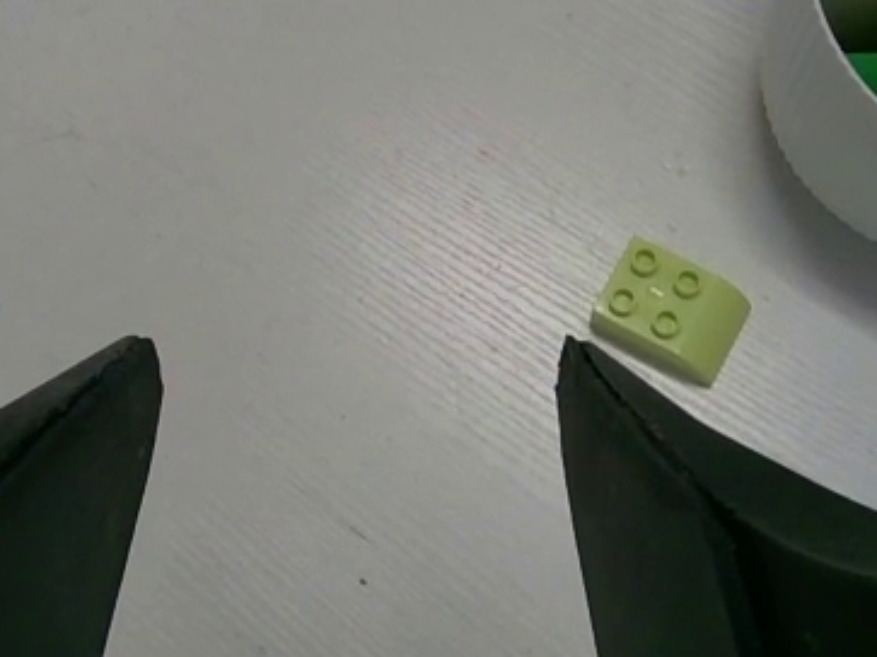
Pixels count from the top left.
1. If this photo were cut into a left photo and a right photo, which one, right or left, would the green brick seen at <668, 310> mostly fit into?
right
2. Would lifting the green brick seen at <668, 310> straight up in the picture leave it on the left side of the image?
no
